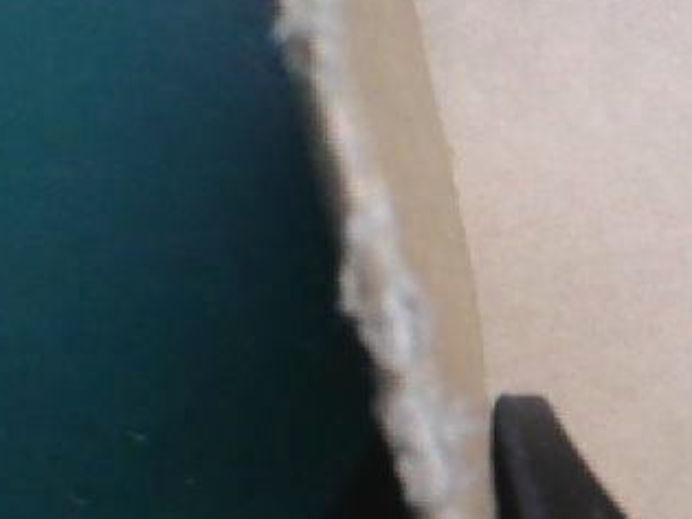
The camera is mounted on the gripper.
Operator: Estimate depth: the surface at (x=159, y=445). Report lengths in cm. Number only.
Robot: 16.7
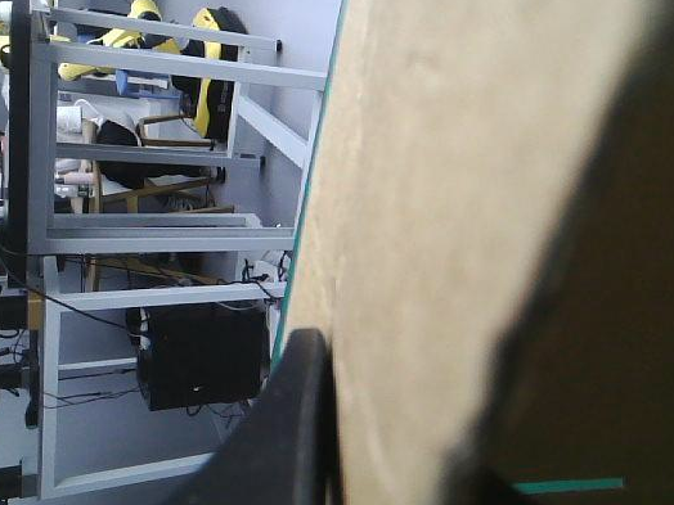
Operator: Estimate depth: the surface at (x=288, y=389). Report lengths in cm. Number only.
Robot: 9.3
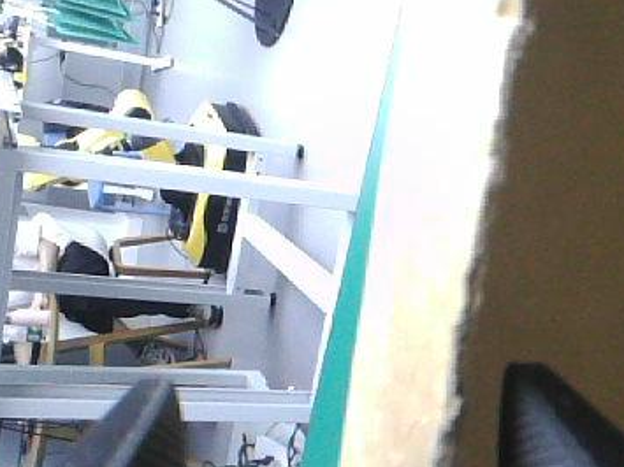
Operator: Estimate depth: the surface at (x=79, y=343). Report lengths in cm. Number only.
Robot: 357.0
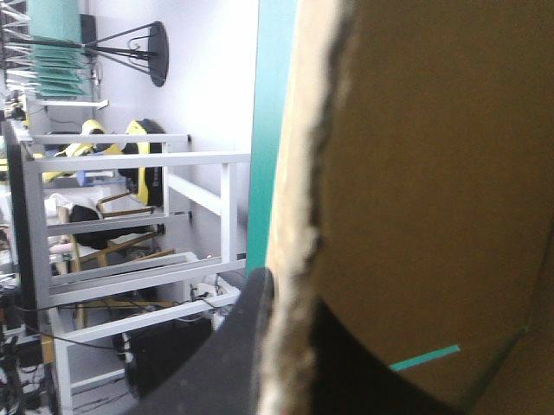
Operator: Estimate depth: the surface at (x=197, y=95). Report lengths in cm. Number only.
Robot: 278.3
